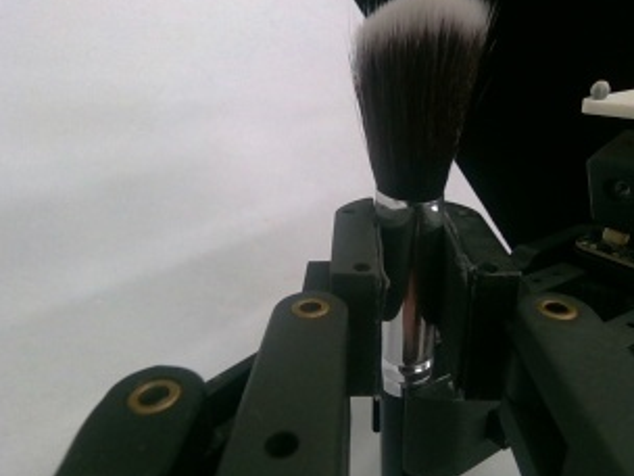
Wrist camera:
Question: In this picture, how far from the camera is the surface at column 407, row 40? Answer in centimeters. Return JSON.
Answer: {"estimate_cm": 8.2}

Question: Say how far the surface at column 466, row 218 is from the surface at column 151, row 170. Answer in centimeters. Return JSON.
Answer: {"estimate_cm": 15.5}

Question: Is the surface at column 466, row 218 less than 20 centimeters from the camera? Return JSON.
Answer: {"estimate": true}

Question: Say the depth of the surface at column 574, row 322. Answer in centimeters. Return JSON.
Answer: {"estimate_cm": 6.7}

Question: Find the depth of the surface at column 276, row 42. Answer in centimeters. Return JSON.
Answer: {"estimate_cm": 33.4}

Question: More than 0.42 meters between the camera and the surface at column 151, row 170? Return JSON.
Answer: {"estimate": false}

